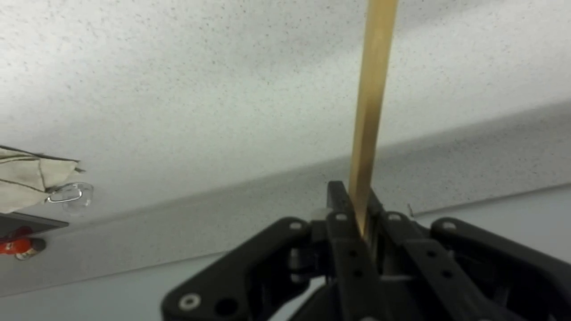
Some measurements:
Operator: Tell me the distance from the viewpoint to the spatula at (372, 89). [metres] Just the number.
Robot: 0.124
Operator: Of the surface at (76, 279) and the surface at (82, 156), which has the smaller depth?
Robot: surface at (82, 156)
Operator: How far is the surface at (415, 134) from where the picture was taken? [metres] Just the number.
Robot: 0.453
Operator: The surface at (263, 249) or the surface at (229, 228), which one's closer?
Robot: surface at (263, 249)
